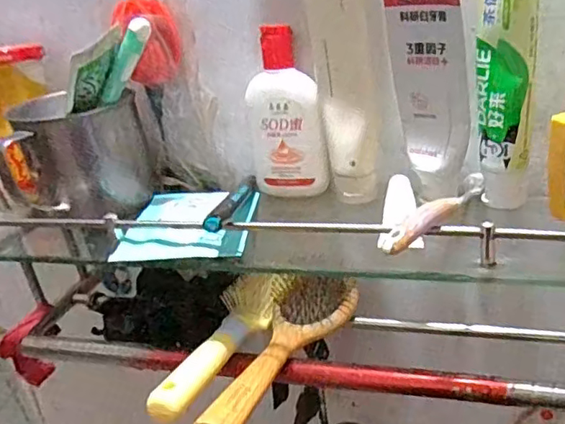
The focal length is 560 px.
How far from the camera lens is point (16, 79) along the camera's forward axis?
19.45 inches

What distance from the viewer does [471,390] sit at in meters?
0.353

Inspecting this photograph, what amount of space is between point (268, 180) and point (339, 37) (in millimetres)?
128

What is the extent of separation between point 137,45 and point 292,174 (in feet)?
0.457

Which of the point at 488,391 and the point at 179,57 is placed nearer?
the point at 488,391

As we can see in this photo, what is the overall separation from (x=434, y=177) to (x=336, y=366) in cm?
15.3

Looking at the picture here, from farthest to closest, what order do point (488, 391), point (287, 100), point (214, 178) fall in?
point (214, 178) → point (287, 100) → point (488, 391)

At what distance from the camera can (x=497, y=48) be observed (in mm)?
345

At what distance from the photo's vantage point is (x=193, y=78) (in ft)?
1.526

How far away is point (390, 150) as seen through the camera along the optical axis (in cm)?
42.7

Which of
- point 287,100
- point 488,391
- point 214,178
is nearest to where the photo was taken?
point 488,391

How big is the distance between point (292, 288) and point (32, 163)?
0.680 feet

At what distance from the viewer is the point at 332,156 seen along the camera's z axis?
42.2cm

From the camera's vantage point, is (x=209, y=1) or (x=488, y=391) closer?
(x=488, y=391)

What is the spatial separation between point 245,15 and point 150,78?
91mm

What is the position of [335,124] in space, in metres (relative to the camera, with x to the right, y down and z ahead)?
(0.042, -0.064, 0.415)

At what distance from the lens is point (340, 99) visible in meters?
0.407

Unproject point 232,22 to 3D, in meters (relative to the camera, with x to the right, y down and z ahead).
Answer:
(-0.034, -0.144, 0.449)

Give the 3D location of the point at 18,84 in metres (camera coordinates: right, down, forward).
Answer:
(-0.203, -0.100, 0.496)

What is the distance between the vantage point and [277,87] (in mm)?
428

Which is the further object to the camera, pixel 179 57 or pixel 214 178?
pixel 214 178

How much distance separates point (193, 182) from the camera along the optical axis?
0.504 meters

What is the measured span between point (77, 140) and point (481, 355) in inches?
15.19
